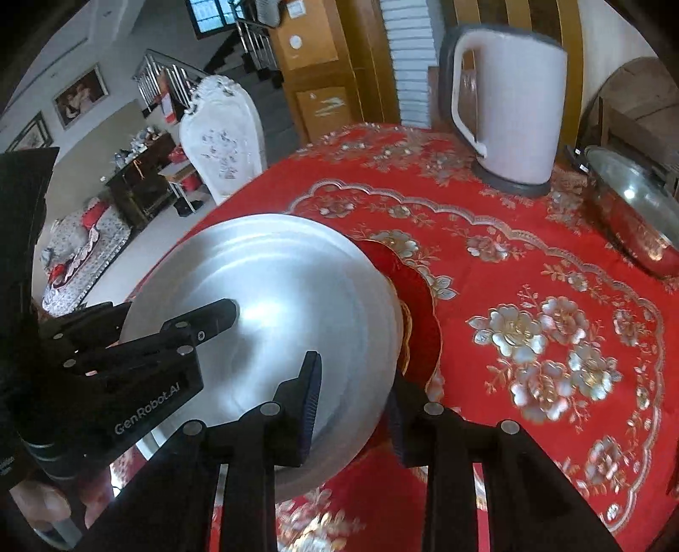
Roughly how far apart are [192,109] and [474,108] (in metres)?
0.957

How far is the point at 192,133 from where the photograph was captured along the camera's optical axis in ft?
2.425

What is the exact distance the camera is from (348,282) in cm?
12.2

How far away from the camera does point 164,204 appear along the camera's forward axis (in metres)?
2.516

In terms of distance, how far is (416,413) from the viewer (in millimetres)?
77

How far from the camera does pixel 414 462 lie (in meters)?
0.068

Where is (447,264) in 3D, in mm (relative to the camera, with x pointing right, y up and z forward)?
(103, 28, 252)

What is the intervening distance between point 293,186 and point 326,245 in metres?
0.335

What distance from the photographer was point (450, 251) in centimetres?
26.2

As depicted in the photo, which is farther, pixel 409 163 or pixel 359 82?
pixel 359 82

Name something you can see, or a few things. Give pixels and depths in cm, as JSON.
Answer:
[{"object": "red plate", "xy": [418, 314], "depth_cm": 17.8}]

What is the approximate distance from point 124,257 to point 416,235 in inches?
125.23

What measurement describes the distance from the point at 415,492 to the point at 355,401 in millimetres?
120

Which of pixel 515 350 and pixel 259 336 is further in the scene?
pixel 515 350

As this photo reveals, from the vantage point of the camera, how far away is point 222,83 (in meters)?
0.553

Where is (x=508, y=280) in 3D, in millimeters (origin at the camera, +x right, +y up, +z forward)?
(162, 12, 226)

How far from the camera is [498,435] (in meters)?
0.062

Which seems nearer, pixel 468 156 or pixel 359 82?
pixel 468 156
